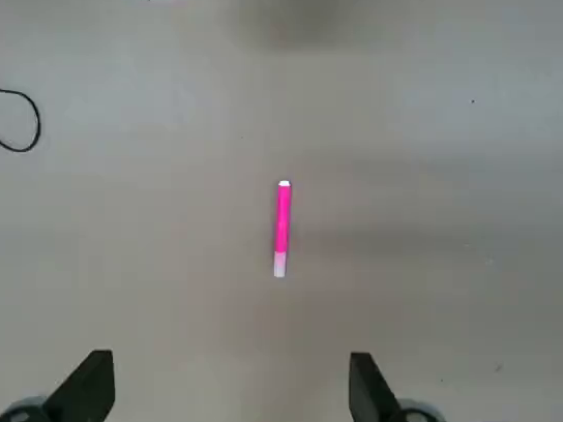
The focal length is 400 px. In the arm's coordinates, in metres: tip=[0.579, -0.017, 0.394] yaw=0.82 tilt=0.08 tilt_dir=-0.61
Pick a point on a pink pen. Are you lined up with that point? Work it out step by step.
Pink pen: at (282, 228)
Going straight down, the gripper lands at: (250, 204)
Error right in the picture ≈ 0.042 m
Error up in the picture ≈ -0.032 m
Picture right, in the arm's axes = (cos(yaw), sin(yaw)) = (cos(0.82), sin(0.82)) = (0.682, 0.731)
Picture up, in the arm's axes = (-sin(yaw), cos(yaw)) = (-0.731, 0.682)
Move = error right * picture right + error up * picture up = 0.042 * (0.682, 0.731) + (-0.032) * (-0.731, 0.682) = (0.052, 0.009) m
New position = tip + move = (0.579, -0.017) + (0.052, 0.009) = (0.631, -0.008) m
Distance to move = sqrt(0.052^2 + 0.009^2) = 0.053 m
Lined up (within 0.02 m)? 0.053 >= 0.02, so no
